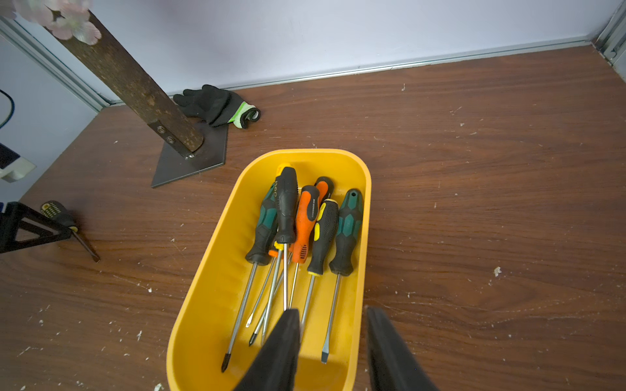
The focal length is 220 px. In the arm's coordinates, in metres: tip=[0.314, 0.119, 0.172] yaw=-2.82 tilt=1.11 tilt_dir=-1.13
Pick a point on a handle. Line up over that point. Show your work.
Handle: pixel (324, 230)
Spot straight below the gripper: (350, 342)
Error right in the picture ≈ -0.026 m
Error up in the picture ≈ 0.107 m
Picture right, in the arm's axes = (cos(yaw), sin(yaw)) = (cos(-2.82), sin(-2.82)) = (-0.949, -0.316)
Picture up, in the arm's axes = (-sin(yaw), cos(yaw)) = (0.316, -0.949)
Move = error right × picture right + error up × picture up = -0.026 × (-0.949, -0.316) + 0.107 × (0.316, -0.949) = (0.058, -0.093) m
Target = tip + move = (0.314, 0.119) + (0.058, -0.093) = (0.372, 0.026) m
Length of the move = √(0.058² + (-0.093)²) = 0.110 m
Lined up already (within 0.02 m)? 0.110 ≥ 0.02, so no
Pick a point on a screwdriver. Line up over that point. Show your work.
Screwdriver: pixel (350, 212)
Spot straight below the gripper: (350, 342)
Error right in the picture ≈ 0.005 m
Error up in the picture ≈ 0.127 m
Picture right, in the arm's axes = (cos(yaw), sin(yaw)) = (cos(-2.82), sin(-2.82)) = (-0.949, -0.316)
Picture up, in the arm's axes = (-sin(yaw), cos(yaw)) = (0.316, -0.949)
Move = error right × picture right + error up × picture up = 0.005 × (-0.949, -0.316) + 0.127 × (0.316, -0.949) = (0.035, -0.122) m
Target = tip + move = (0.314, 0.119) + (0.035, -0.122) = (0.349, -0.003) m
Length of the move = √(0.035² + (-0.122)²) = 0.127 m
Lined up already (within 0.02 m)? 0.127 ≥ 0.02, so no
